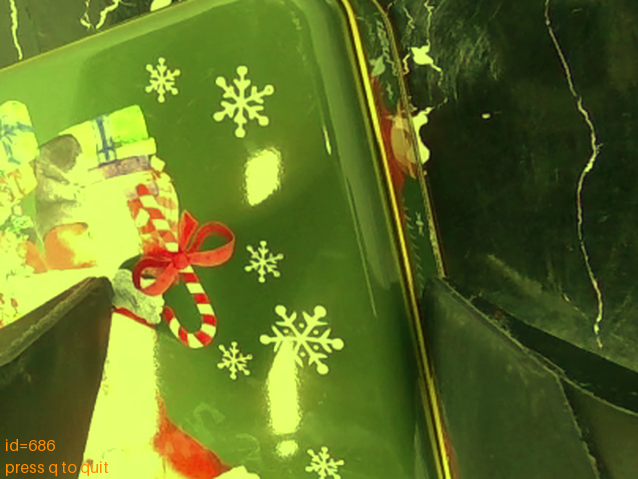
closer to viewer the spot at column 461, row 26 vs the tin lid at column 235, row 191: tin lid at column 235, row 191
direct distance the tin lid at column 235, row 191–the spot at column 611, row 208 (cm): 10.1
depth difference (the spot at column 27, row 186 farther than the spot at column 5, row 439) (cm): 5.8
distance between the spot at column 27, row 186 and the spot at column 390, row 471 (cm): 10.8
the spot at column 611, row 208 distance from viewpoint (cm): 16.7
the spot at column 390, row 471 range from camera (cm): 13.4
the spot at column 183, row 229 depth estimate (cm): 13.6
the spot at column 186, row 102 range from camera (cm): 12.8
